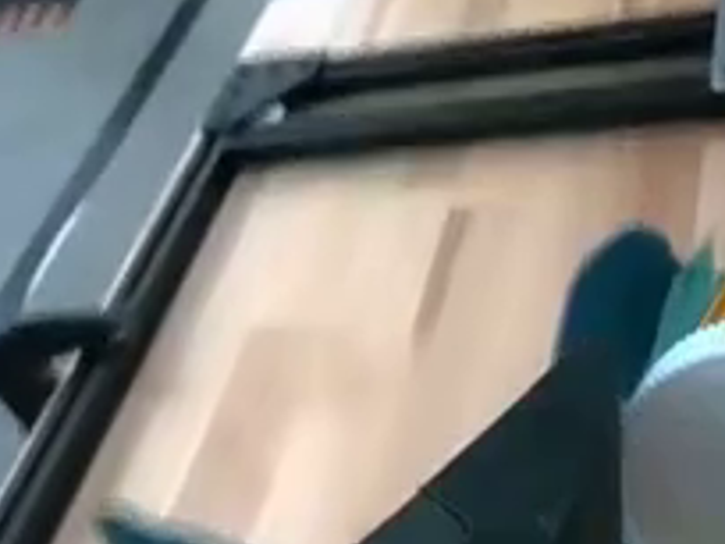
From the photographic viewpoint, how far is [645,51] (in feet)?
1.96

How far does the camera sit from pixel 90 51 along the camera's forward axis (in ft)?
8.51

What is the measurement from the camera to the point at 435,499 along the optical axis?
3.02 inches

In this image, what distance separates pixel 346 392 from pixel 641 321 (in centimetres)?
15.2

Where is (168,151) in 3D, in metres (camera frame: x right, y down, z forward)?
(-0.337, -0.224, 2.245)

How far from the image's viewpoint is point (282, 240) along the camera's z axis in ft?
2.04

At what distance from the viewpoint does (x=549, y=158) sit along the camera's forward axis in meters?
0.58

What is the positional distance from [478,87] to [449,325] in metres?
0.16

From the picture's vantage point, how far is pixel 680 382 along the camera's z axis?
0.312 ft

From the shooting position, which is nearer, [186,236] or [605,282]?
[605,282]

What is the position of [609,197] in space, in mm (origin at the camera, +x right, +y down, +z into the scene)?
(119, -36, 548)

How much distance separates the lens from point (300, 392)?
545 millimetres

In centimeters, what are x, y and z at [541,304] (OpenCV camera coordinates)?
(8.1, 1.5, 52.0)

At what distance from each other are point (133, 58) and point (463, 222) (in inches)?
80.82

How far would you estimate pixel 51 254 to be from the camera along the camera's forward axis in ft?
7.12

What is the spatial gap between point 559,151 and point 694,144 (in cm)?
7.1

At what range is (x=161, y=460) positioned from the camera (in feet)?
1.81

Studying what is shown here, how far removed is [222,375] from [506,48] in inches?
9.14

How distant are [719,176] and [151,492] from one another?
0.29 metres
